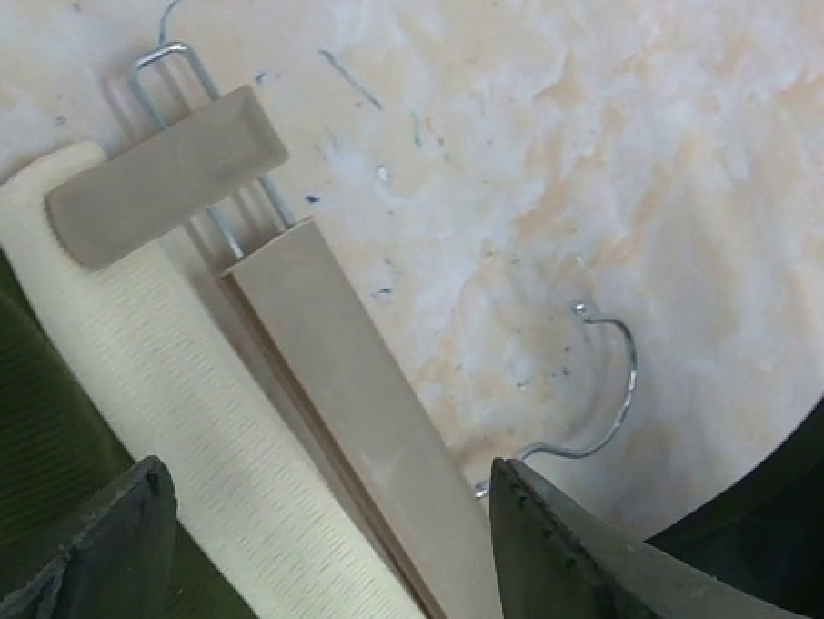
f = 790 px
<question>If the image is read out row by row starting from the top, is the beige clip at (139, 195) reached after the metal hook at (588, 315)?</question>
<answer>No</answer>
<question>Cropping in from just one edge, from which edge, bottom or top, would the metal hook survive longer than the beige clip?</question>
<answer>Top</answer>
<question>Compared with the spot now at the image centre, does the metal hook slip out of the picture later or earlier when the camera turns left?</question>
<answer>Earlier</answer>
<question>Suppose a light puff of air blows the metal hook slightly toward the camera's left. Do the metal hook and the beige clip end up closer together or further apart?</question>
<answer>Closer together</answer>
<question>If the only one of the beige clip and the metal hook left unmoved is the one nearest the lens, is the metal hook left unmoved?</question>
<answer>No</answer>
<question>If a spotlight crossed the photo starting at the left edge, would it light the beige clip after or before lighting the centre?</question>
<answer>Before</answer>
